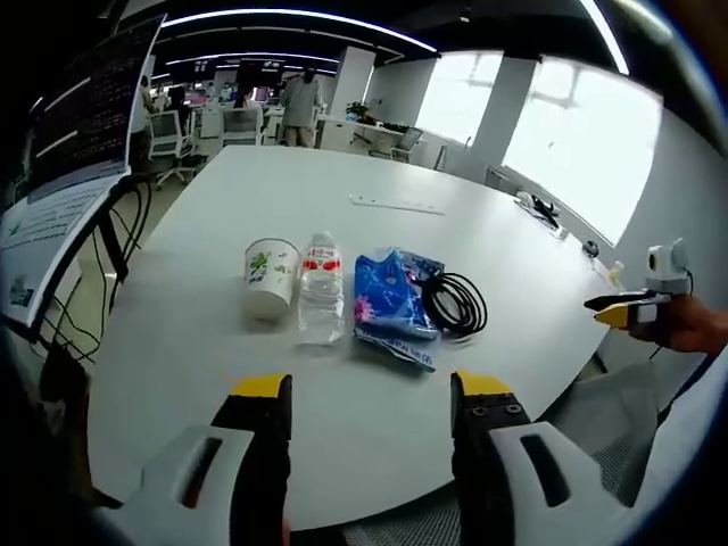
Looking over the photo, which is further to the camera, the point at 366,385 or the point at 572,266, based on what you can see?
the point at 572,266

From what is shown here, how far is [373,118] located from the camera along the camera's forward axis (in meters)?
3.23

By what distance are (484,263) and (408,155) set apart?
2.97m

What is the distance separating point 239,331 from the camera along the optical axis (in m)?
0.24

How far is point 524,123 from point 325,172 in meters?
2.89

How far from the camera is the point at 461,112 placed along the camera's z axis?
3106 millimetres

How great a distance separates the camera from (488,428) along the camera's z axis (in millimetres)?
60

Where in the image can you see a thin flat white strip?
(396,204)

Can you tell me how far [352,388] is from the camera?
226mm

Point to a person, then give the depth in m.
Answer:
[302,105], 2.180 m

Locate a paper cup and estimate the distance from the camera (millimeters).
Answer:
(271,276), 238 millimeters

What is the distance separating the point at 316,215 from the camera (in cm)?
48.4

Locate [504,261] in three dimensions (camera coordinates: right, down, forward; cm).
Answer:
(35.0, -2.5, 56.2)

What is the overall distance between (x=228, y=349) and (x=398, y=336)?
196 mm

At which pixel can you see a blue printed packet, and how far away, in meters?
(391, 305), 0.284 meters

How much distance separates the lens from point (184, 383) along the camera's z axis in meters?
0.17

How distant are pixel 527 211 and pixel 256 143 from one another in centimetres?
257.6

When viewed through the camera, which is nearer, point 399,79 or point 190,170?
point 190,170

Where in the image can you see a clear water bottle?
(321, 287)

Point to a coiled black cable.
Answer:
(458, 303)

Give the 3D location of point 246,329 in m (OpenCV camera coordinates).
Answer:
(-0.144, 0.067, 0.244)

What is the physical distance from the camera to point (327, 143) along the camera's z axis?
286.5 cm

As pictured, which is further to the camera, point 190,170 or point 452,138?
point 452,138
